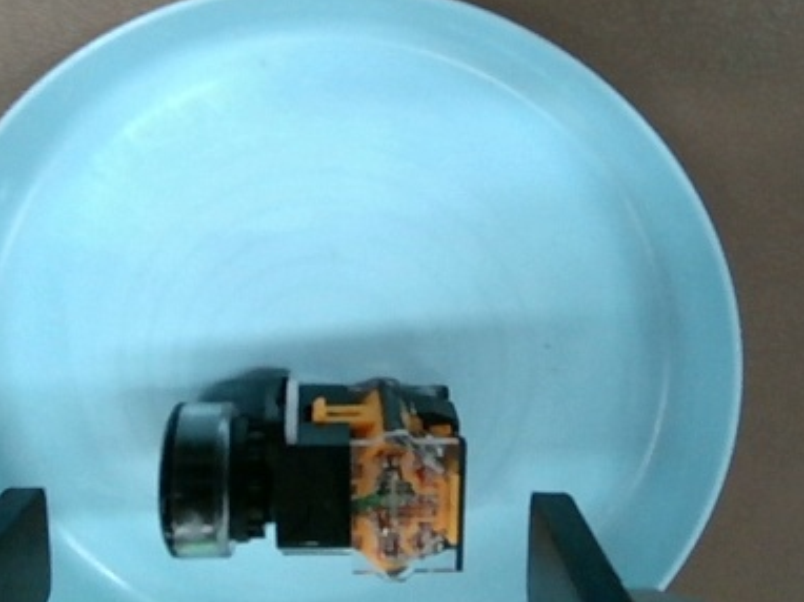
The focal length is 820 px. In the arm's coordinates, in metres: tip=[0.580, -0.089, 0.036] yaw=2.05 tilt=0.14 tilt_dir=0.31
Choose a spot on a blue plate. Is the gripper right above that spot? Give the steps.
Blue plate: at (348, 182)
Where the gripper would land: (292, 500)
Gap right in the image ≈ 0.013 m
Gap up in the image ≈ 0.066 m
Image right, in the arm's axes = (cos(yaw), sin(yaw)) = (cos(2.05), sin(2.05)) = (-0.461, 0.887)
Image up, in the arm's axes = (-sin(yaw), cos(yaw)) = (-0.887, -0.461)
Move = gap right · image right + gap up · image up = 0.013 · (-0.461, 0.887) + 0.066 · (-0.887, -0.461) = (-0.065, -0.019) m
Goal = tip + move = (0.580, -0.089) + (-0.065, -0.019) = (0.515, -0.108) m
Length of the move = √((-0.065)² + (-0.019)²) = 0.068 m
Lined up (within 0.02 m)? 0.068 ≥ 0.02, so no
